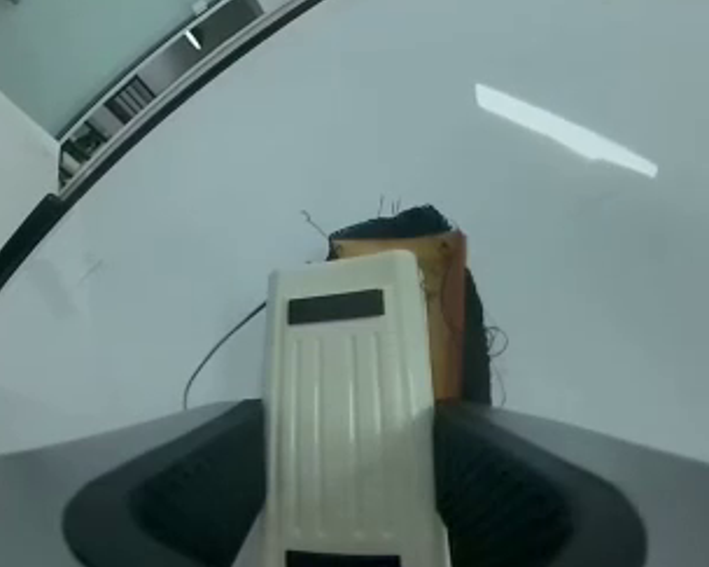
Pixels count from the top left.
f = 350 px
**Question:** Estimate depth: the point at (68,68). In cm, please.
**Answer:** Maybe 126.7 cm.

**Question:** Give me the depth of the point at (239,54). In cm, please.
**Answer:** The depth is 28.7 cm.

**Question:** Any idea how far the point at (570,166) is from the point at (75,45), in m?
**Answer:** They're about 2.136 m apart.

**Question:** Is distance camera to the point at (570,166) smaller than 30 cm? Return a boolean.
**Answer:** true

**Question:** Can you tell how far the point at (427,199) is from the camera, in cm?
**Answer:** The camera is 15.2 cm from the point at (427,199).

